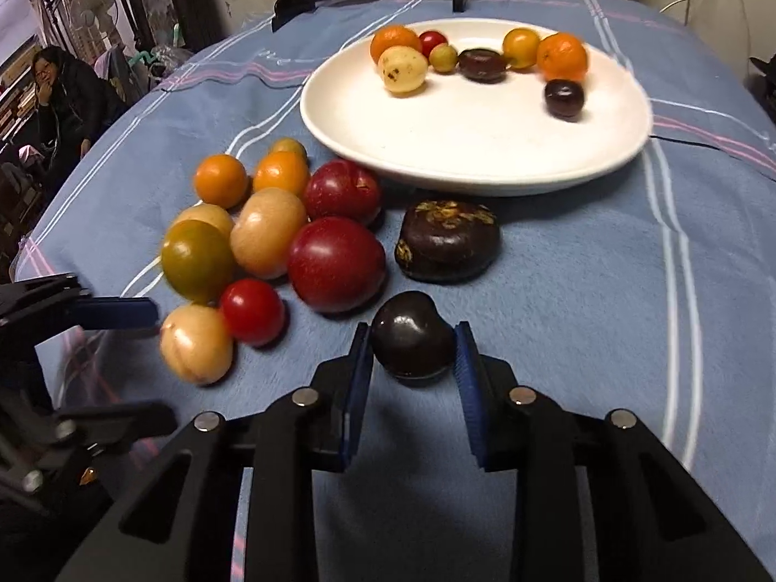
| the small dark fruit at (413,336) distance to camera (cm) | 10.9 |
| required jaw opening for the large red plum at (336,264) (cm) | 4.0 |
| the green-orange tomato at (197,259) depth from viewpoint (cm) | 12.6 |
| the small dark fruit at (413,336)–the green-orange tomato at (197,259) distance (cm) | 9.9 |
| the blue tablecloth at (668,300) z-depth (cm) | 12.8 |
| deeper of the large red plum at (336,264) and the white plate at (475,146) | white plate |
